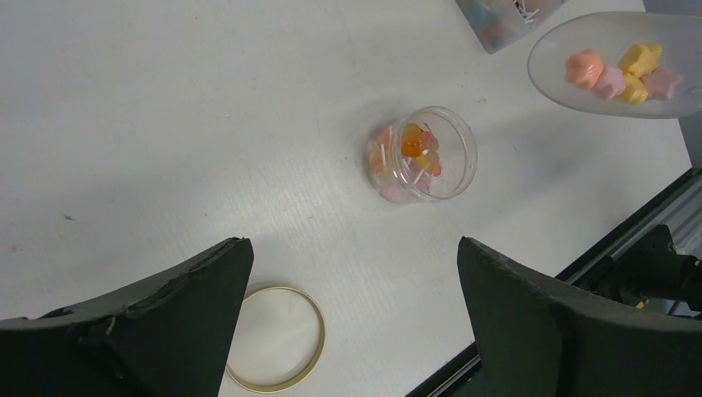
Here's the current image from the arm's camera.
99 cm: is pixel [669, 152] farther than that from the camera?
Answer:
no
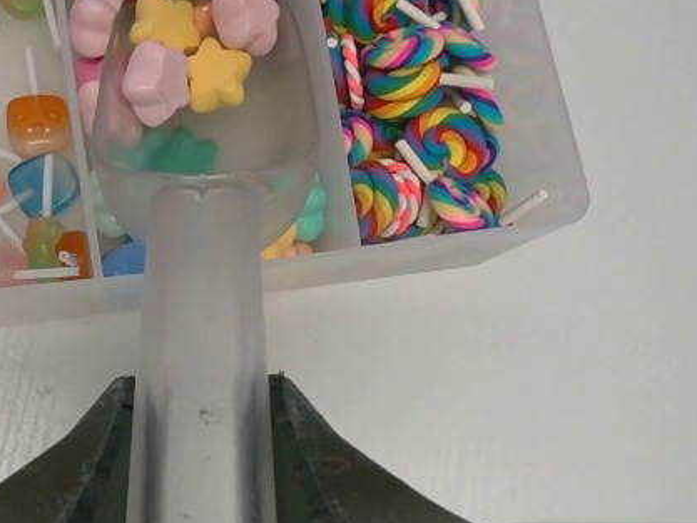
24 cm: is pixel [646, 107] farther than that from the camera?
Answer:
yes
